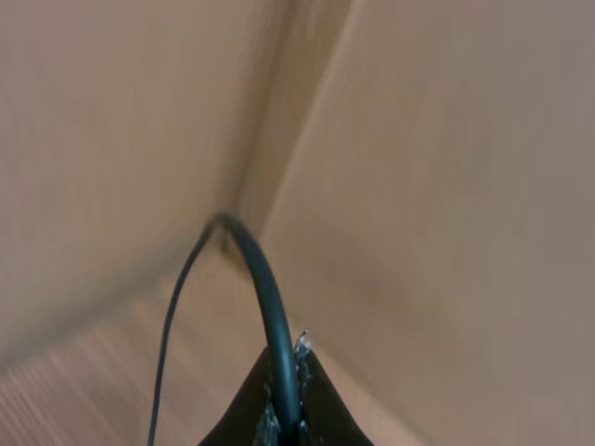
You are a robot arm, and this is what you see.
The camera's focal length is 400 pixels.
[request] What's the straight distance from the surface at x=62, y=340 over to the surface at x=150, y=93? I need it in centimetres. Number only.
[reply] 24.2
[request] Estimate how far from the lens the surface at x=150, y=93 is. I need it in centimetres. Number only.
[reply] 29.5
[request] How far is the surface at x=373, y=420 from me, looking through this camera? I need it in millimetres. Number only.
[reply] 396
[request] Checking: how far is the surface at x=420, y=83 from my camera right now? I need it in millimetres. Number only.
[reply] 271
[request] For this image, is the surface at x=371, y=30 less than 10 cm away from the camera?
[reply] nope
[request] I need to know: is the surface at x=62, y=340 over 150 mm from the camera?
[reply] yep
